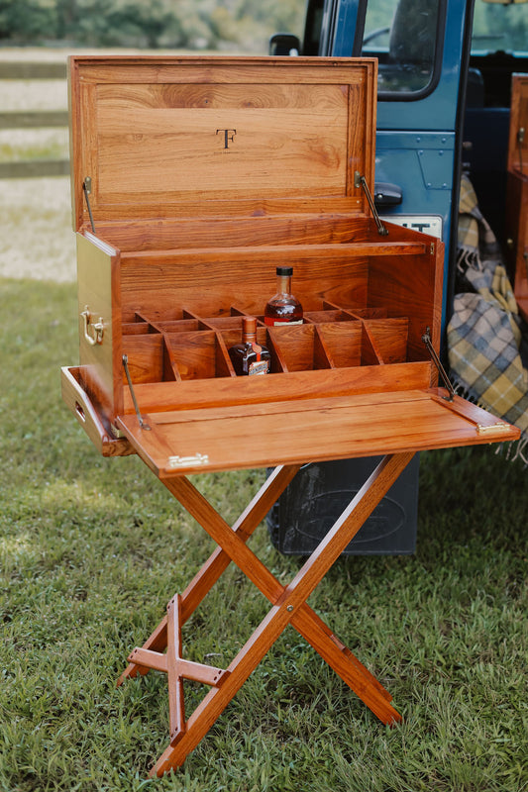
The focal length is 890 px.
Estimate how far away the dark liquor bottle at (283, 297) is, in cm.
253.3
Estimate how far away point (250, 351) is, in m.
2.355
